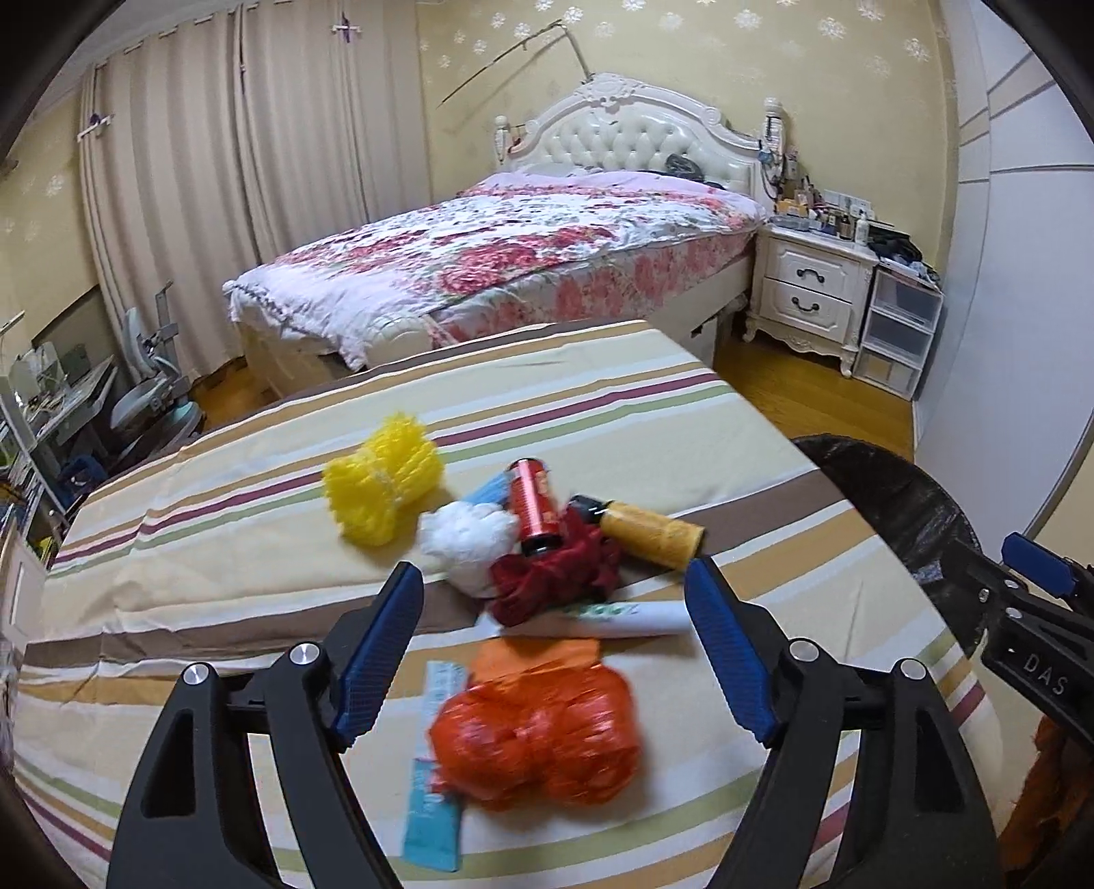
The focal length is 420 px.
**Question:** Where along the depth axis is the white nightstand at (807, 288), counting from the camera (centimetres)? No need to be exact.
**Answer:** 139 cm.

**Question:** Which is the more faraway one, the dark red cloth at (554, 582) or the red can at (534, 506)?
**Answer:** The red can.

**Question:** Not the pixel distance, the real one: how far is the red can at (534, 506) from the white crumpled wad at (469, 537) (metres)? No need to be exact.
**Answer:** 0.04 m.

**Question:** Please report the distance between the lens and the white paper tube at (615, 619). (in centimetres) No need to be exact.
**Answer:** 17 cm.

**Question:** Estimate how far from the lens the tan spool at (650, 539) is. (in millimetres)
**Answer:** 193 mm.

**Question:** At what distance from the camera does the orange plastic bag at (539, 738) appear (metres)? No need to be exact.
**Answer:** 0.12 m.

